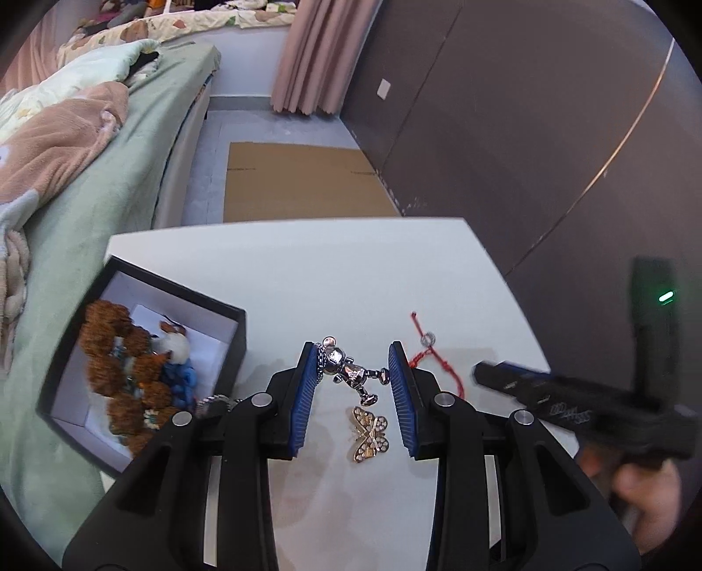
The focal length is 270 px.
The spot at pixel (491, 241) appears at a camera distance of 71 cm.
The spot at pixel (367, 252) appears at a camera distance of 27 cm.
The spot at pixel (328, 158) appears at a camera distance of 120 cm.
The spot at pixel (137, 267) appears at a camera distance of 13 cm.
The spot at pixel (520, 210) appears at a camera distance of 61 cm.
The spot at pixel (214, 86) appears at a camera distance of 111 cm.
